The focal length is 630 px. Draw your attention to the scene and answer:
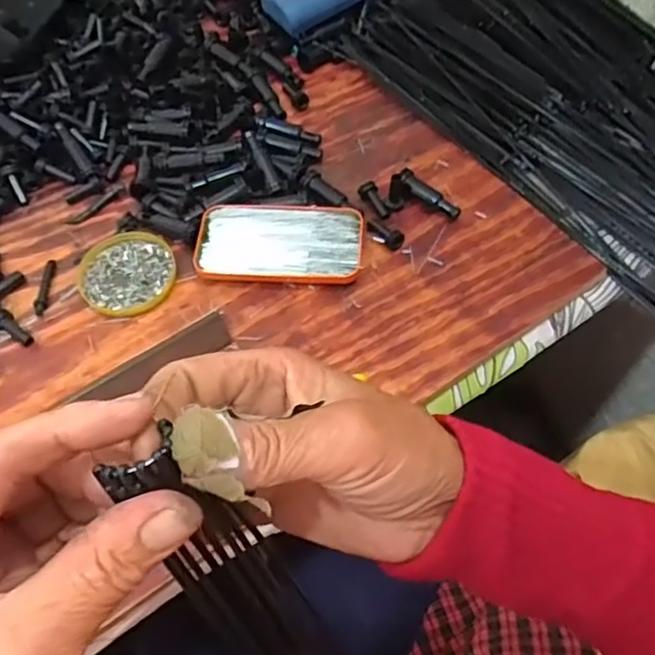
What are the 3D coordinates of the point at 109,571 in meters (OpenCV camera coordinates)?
(-0.062, 0.069, 0.179)

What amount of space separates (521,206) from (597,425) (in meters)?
0.639

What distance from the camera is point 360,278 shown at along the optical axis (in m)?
0.551

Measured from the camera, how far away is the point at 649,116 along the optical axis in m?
0.611

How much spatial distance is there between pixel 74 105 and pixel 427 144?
0.366m

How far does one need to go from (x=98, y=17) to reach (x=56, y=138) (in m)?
0.175

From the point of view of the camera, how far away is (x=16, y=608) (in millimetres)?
170

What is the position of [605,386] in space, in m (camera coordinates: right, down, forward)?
(0.452, 0.097, 1.021)

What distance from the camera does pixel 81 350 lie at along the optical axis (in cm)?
52.8

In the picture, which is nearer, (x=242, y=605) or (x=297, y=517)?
(x=297, y=517)

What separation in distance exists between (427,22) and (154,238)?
1.288ft

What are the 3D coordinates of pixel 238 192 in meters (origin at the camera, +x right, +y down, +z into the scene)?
(-0.083, -0.126, 0.588)

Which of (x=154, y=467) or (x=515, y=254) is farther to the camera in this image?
(x=515, y=254)

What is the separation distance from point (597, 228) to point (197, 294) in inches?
14.71

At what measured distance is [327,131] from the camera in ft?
2.149

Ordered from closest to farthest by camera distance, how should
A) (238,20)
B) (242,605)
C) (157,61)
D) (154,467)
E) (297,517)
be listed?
(154,467) → (297,517) → (242,605) → (157,61) → (238,20)

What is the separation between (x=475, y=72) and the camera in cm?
66.8

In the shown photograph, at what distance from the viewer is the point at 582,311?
0.558m

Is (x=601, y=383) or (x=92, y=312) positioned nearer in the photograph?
(x=92, y=312)

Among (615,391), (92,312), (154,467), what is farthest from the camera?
(615,391)

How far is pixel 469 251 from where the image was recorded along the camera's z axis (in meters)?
0.566

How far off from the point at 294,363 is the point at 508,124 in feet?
1.631

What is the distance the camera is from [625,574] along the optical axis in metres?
0.270
